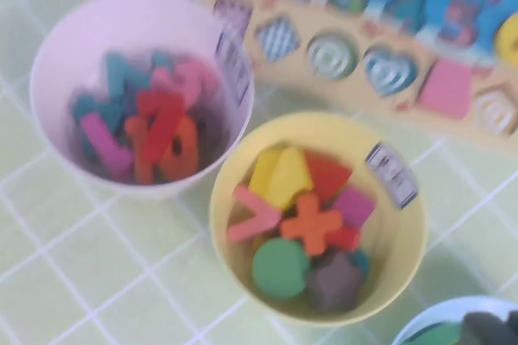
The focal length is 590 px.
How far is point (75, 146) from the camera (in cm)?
35.5
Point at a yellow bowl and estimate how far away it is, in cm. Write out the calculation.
Pixel: (394, 233)
Edges: (255, 129), (376, 311)
Apparent span = sqrt((376 - 255)^2 + (311 - 129)^2) = 219 px
Actual span ≈ 12.3 cm
Distance from the camera = focal length * actual span / apparent span = 590 * 12.3 / 219 = 33.1 cm
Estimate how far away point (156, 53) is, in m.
0.38
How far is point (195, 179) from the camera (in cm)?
32.9
